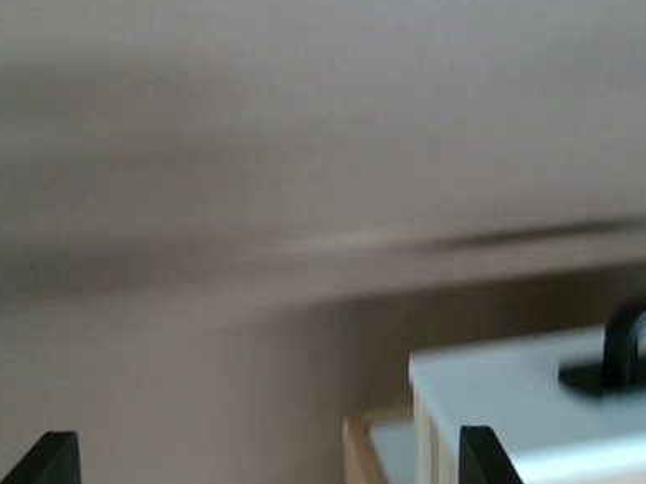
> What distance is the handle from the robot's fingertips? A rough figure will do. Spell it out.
eighteen centimetres
